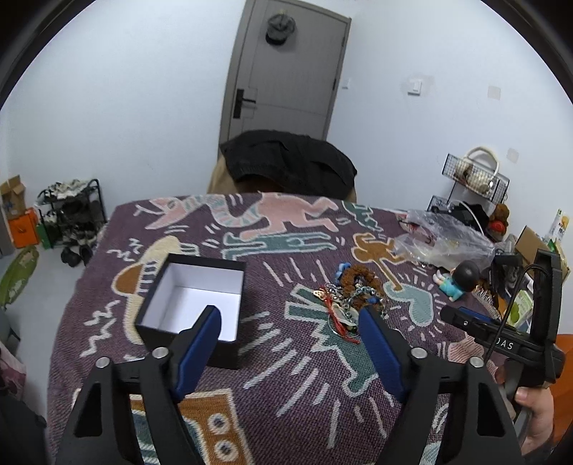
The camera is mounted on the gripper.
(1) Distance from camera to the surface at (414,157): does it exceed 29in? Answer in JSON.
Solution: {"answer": true}
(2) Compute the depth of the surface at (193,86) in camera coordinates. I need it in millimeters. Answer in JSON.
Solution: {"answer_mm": 1127}
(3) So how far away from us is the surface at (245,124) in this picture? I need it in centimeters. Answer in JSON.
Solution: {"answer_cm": 143.2}
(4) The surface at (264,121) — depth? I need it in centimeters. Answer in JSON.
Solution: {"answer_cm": 146.1}
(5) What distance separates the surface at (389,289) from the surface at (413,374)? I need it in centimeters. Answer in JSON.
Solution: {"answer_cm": 32.3}
